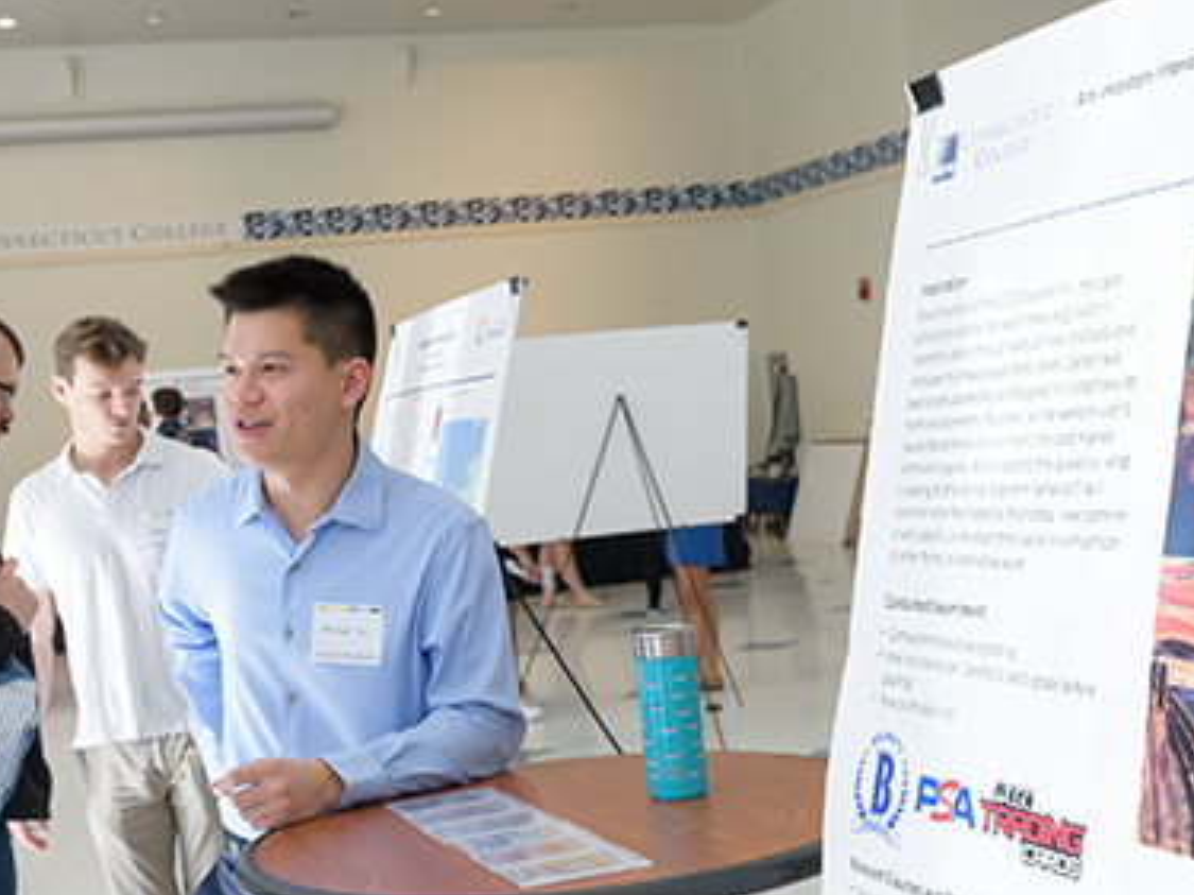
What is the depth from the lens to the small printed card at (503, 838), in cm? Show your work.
Opposite edges: (387, 804), (650, 864)
Physical size parallel to the image plane ≈ 30.6 cm
Size in the image = √((650 - 387)² + (864 - 804)²) = 270 px
Focal length ≈ 1590 px
Depth = focal length × physical size / size in the image = 1590 × 30.6 / 270 = 180.2 cm
